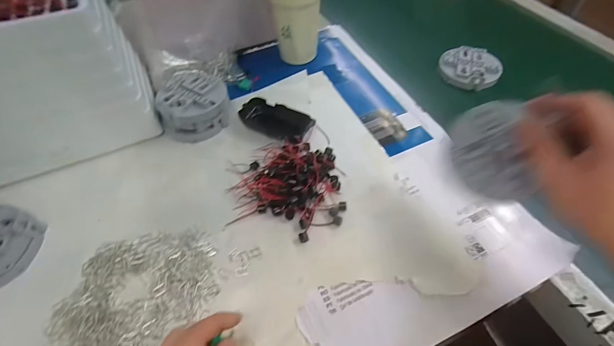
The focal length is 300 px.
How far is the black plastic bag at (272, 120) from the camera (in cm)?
47.2
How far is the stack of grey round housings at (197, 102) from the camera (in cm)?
47.3
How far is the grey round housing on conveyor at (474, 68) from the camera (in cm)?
54.7
